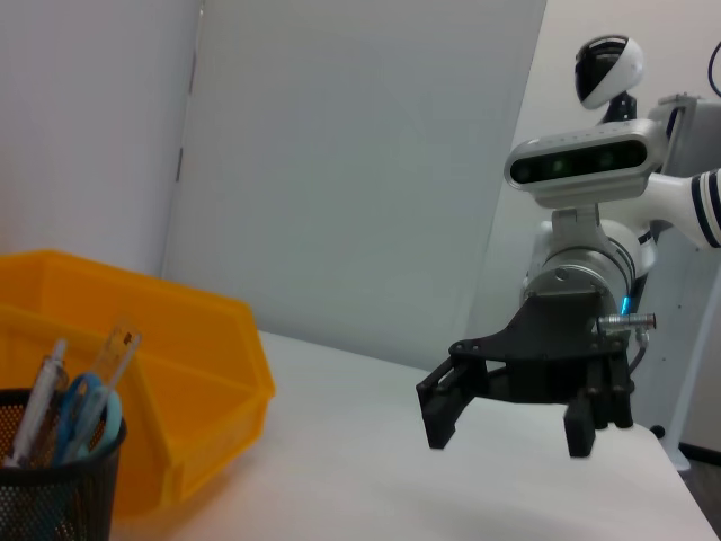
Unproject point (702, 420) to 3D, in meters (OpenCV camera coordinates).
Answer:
(1.164, 0.491, 2.310)

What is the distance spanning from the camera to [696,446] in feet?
7.60

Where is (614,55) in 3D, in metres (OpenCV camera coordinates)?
(0.748, -0.623, 1.980)

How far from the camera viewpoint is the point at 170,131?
0.82 meters

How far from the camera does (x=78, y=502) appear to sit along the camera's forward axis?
0.29 meters

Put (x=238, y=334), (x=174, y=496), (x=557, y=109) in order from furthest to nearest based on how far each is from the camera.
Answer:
(x=557, y=109) → (x=238, y=334) → (x=174, y=496)

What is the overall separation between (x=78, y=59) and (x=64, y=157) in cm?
8.4

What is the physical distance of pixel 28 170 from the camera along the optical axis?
0.56 meters

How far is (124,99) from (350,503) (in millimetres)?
450

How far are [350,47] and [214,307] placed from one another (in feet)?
1.40

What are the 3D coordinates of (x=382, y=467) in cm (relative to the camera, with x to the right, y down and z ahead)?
(2.4, 15.6, 55.5)

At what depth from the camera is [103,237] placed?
0.71 meters

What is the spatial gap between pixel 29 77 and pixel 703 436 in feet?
7.83

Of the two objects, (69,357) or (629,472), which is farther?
(629,472)

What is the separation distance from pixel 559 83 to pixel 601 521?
6.802ft

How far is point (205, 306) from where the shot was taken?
1.669 ft

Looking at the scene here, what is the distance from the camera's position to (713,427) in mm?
2308

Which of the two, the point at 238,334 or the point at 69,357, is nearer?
the point at 69,357

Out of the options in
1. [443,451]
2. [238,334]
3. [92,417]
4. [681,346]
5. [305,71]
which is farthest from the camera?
[681,346]

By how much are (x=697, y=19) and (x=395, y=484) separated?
2.35 m

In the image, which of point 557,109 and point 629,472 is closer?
point 629,472

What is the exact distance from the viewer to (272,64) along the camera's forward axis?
823 mm

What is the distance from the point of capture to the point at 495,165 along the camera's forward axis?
31.05 inches
